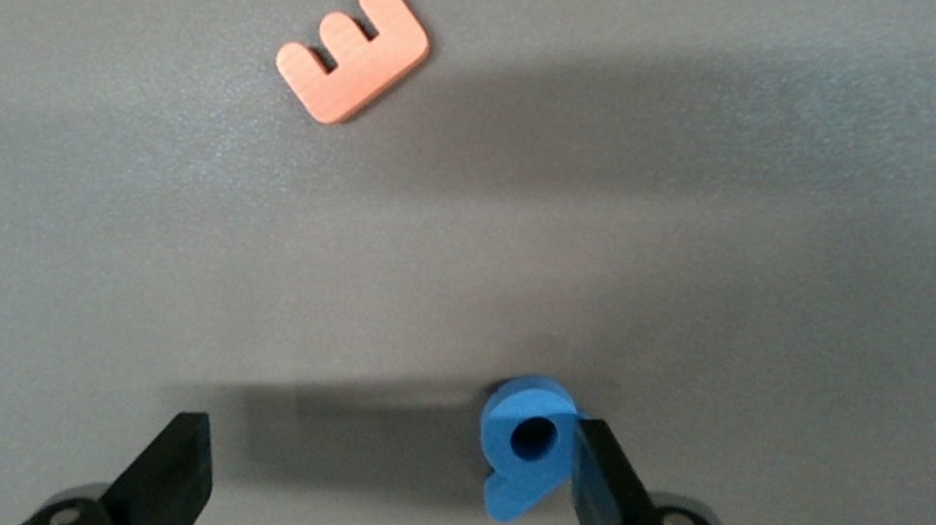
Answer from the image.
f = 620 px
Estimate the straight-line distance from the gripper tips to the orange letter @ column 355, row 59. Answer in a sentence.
The straight-line distance between the gripper tips and the orange letter @ column 355, row 59 is 10.0 centimeters.

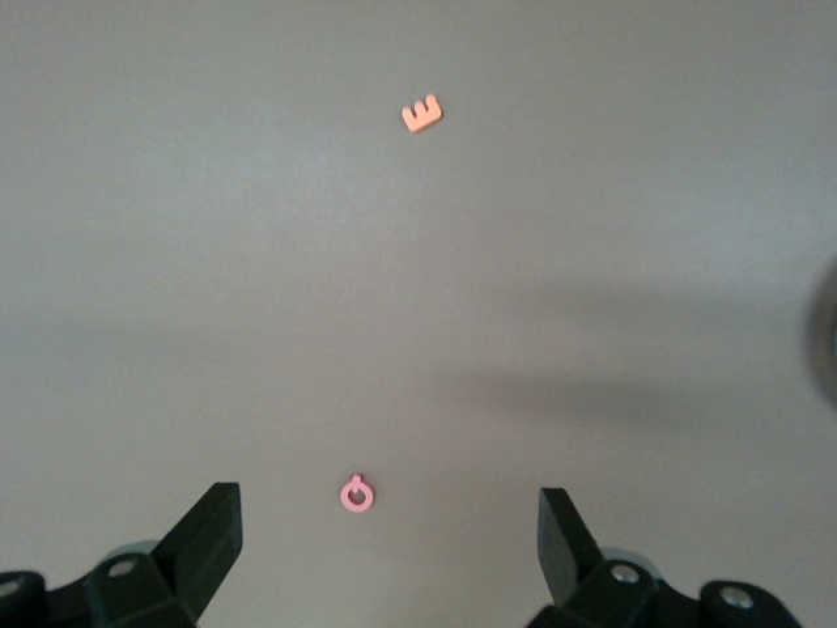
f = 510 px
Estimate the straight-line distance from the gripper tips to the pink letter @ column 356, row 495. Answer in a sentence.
The straight-line distance between the gripper tips and the pink letter @ column 356, row 495 is 37.0 centimeters.

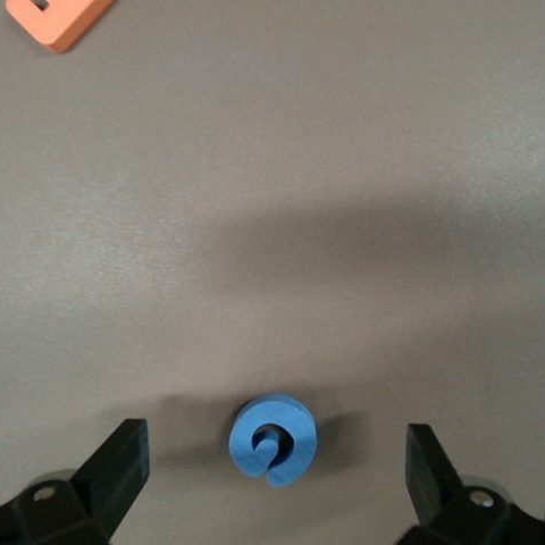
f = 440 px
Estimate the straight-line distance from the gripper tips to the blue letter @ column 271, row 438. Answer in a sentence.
The straight-line distance between the gripper tips and the blue letter @ column 271, row 438 is 0.3 centimeters.

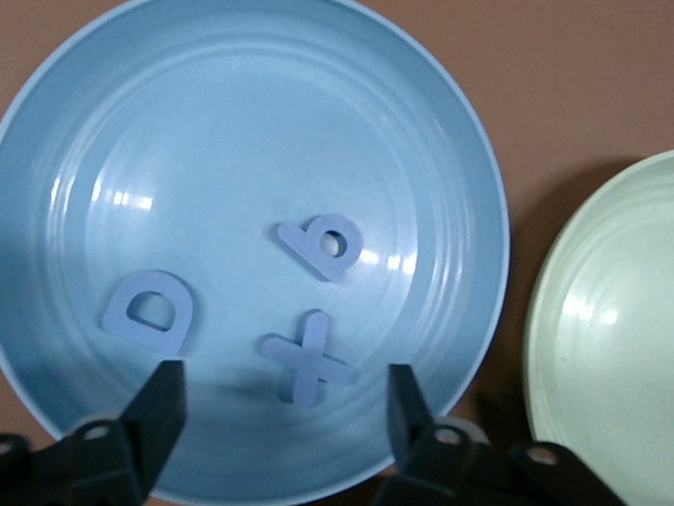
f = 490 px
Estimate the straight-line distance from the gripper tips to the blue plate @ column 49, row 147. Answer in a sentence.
The straight-line distance between the gripper tips and the blue plate @ column 49, row 147 is 12.7 centimeters.

